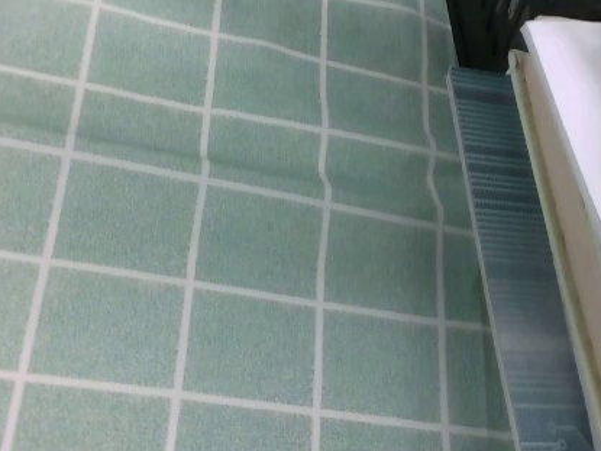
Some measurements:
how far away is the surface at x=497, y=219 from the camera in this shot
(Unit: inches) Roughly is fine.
About 12 inches.
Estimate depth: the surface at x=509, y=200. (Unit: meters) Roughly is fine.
Around 0.30 meters.
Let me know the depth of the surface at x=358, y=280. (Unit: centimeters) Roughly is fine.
I'd estimate 33 centimeters.
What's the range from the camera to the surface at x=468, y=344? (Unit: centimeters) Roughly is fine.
The surface at x=468, y=344 sits about 33 centimeters away.
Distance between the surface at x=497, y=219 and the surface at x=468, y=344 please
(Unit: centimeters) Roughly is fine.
Estimated: 6 centimeters.
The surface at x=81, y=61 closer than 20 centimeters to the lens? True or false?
false
